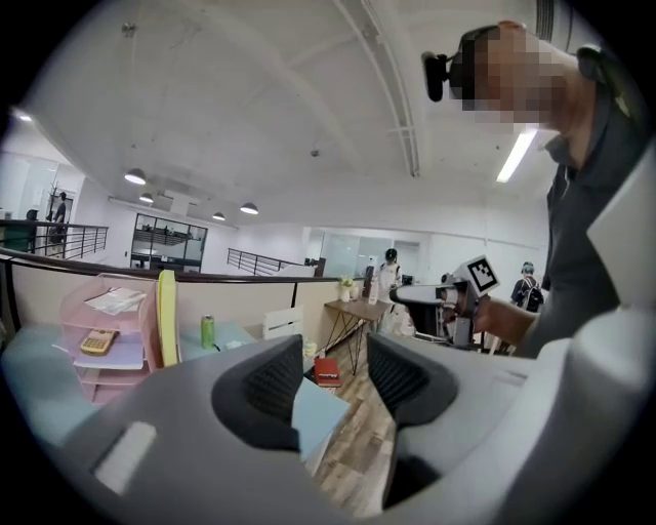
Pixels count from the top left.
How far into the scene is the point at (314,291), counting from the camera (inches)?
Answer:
61.7
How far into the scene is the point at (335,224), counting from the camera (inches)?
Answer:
156.9
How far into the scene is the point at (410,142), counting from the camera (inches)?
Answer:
80.9
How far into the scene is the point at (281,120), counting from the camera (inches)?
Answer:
87.5
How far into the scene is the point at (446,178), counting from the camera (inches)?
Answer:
106.8
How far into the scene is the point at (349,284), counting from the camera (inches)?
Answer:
77.6
